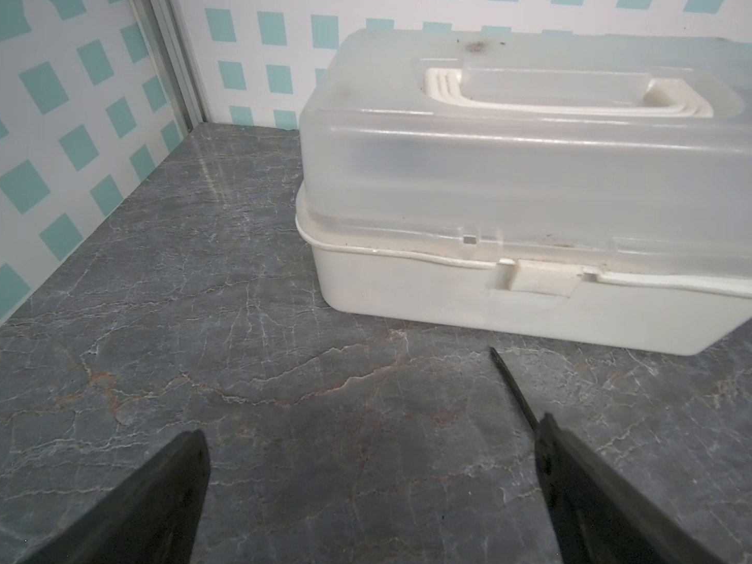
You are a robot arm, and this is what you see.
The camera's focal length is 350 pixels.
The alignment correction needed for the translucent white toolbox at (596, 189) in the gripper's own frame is 9.9 cm right and 4.6 cm up.
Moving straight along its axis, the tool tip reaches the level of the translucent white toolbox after 8.5 cm.
